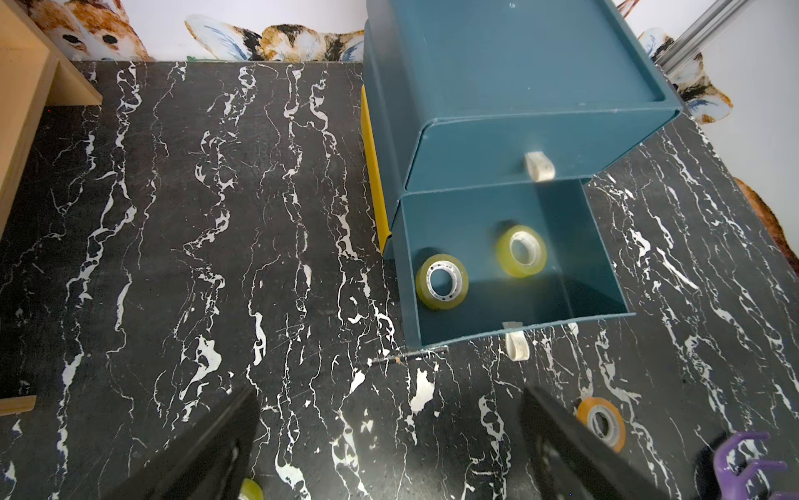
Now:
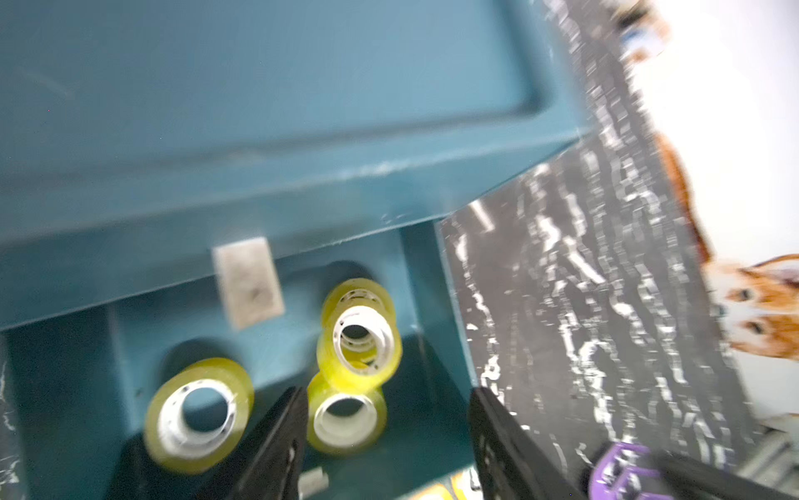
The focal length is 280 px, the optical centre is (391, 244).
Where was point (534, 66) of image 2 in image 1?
[660, 88]
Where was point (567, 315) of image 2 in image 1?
[667, 310]
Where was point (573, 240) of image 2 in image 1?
[663, 251]
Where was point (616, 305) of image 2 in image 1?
[717, 310]
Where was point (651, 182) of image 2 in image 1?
[731, 214]
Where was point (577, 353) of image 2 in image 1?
[681, 343]
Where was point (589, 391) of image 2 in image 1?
[699, 379]
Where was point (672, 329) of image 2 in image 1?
[779, 342]
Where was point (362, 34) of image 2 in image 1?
[600, 78]
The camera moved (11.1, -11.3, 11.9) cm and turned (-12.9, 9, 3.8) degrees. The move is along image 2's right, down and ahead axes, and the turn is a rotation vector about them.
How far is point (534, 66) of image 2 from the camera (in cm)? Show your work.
Same point in image 1: (660, 88)
Lens distortion: small, but non-square pixels can throw off triangulation
Depth by eye ≈ 7.2 cm
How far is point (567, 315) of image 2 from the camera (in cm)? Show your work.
Same point in image 1: (667, 310)
Lens distortion: small
Without the rotation = (667, 310) rotated by (12.9, -9, -3.8) degrees = (589, 227)
Disparity in y = 227 - 315 = -88 px
Pixels from centre = 227 - 244 = -17 px
Depth = (focal length × move down - pixels from centre × move ahead) / disparity = (280 × (-11.3) - (-17) × 11.9) / (-88) = (-3164 - (-202.3)) / (-88) = -2961.7 / (-88) = 33.7 cm
